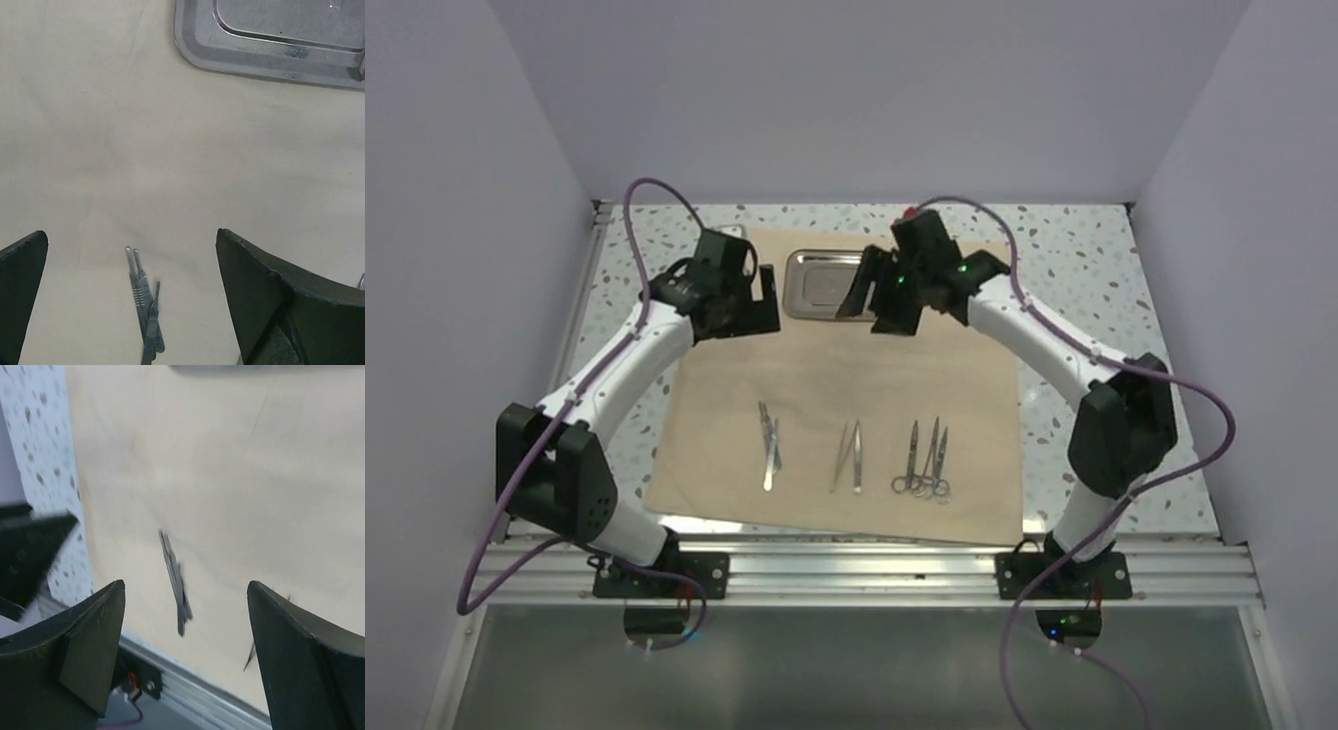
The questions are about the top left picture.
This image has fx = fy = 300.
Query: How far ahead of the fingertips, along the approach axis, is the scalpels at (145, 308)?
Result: The forward offset of the scalpels at (145, 308) from the gripper's fingertips along the gripper's axis is 30 mm.
